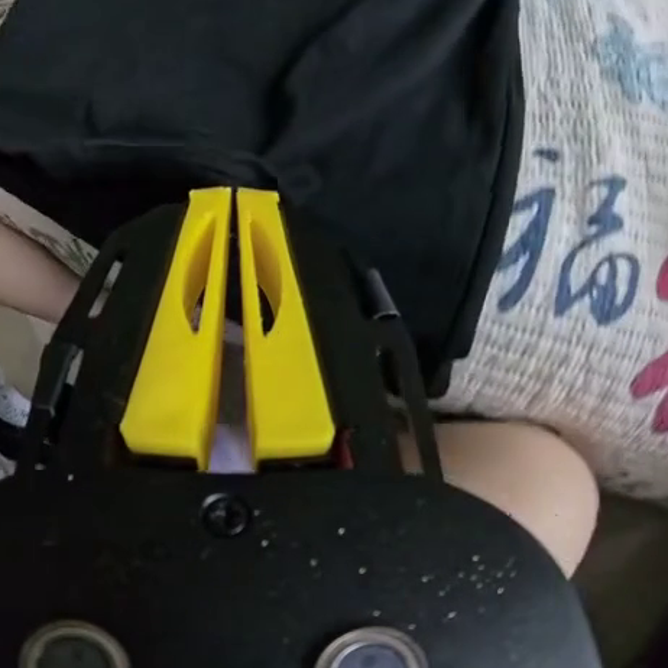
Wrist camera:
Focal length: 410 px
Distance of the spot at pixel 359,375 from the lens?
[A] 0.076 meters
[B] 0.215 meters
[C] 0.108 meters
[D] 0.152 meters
A
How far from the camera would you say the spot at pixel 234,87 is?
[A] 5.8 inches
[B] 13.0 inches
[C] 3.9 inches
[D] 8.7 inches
D
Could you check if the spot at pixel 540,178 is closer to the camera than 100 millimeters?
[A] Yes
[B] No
B
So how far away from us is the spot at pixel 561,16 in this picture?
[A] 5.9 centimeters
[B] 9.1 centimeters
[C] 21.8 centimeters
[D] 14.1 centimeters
C
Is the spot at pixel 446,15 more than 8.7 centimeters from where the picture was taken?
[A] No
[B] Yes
B
